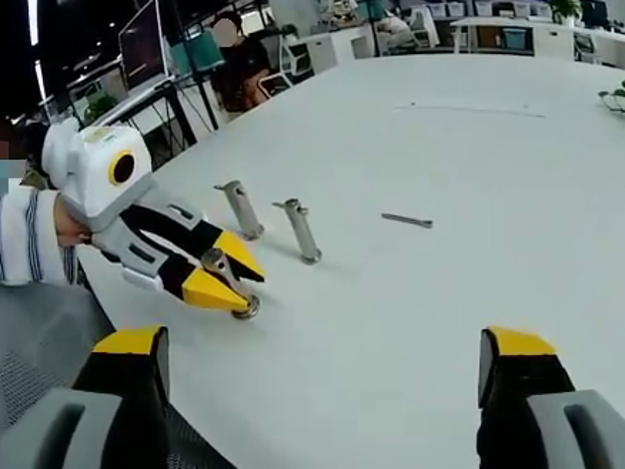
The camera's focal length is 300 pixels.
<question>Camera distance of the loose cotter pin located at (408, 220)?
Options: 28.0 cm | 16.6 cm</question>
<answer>28.0 cm</answer>
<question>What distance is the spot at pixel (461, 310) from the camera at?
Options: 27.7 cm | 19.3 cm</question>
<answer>19.3 cm</answer>
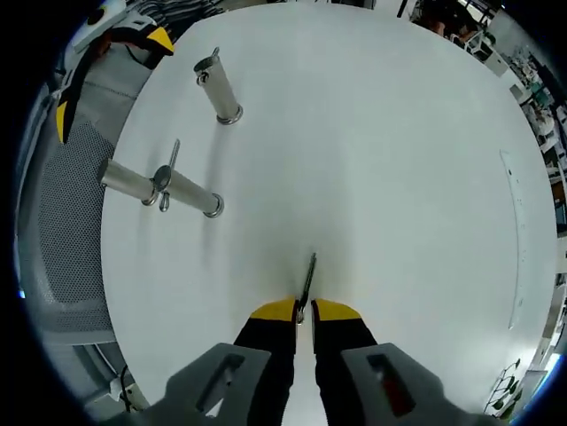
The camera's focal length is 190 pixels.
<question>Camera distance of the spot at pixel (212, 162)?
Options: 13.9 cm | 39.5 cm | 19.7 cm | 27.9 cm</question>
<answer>13.9 cm</answer>
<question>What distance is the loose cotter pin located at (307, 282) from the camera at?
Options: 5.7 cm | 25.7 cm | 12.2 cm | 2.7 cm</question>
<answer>12.2 cm</answer>
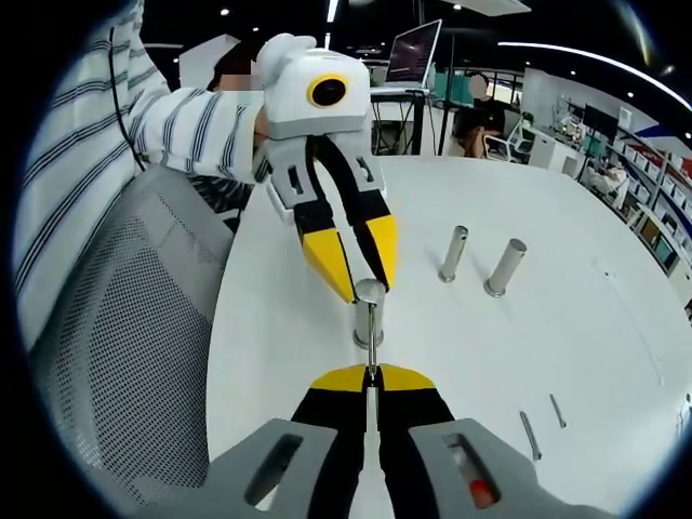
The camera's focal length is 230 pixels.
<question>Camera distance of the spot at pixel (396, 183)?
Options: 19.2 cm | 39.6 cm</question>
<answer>39.6 cm</answer>
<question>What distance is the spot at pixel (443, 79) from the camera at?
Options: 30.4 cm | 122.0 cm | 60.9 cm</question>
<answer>122.0 cm</answer>
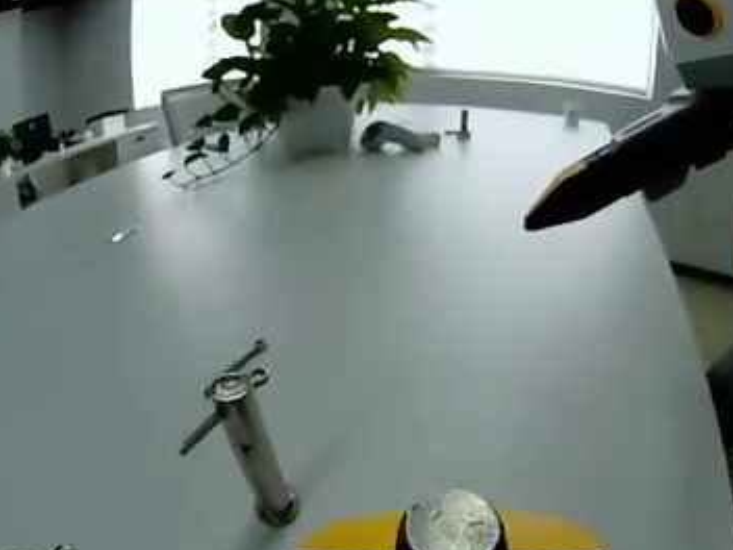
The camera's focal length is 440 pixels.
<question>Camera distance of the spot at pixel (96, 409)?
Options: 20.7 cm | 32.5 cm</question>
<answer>20.7 cm</answer>
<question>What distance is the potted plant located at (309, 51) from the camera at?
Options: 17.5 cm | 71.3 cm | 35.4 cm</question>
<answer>71.3 cm</answer>
